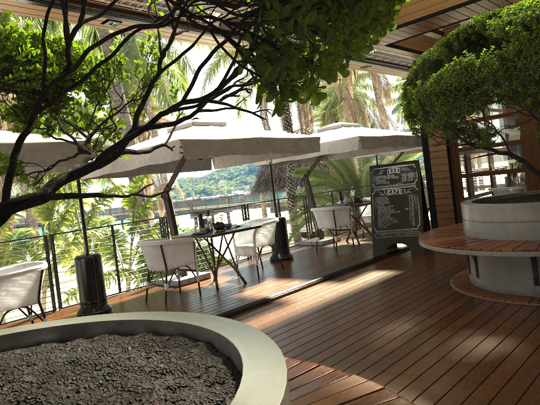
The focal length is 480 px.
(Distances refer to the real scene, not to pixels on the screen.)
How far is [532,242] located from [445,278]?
4.63ft

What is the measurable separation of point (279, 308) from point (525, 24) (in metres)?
3.40

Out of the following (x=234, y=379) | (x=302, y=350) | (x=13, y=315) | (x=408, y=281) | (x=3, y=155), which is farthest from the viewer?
(x=13, y=315)

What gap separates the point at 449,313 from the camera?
13.7 ft

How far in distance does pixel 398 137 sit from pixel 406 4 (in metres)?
2.99

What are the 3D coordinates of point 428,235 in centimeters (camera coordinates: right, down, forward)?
(174, 36, 531)

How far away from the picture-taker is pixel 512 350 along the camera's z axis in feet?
10.6

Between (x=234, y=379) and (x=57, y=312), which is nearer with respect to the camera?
(x=234, y=379)

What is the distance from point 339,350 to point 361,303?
1309 millimetres

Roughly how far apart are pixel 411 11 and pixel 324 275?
3448 millimetres

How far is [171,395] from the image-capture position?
3.76 feet

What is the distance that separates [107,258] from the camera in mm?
12761

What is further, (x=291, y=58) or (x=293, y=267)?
(x=293, y=267)

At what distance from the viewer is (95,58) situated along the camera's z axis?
7.37ft

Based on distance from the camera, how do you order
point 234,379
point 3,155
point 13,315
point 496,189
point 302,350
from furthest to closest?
point 13,315
point 496,189
point 302,350
point 3,155
point 234,379

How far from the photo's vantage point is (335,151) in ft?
25.5

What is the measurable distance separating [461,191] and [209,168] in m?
4.34

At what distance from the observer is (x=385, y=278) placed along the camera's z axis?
5.86 m

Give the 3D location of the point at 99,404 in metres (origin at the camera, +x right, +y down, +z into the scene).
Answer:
(-0.38, 0.45, 1.10)

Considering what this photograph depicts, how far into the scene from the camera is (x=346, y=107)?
19.3 meters

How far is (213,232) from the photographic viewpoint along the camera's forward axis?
6.44m

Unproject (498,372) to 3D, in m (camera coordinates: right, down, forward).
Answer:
(1.37, 1.02, 2.93)

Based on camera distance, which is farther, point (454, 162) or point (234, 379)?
point (454, 162)
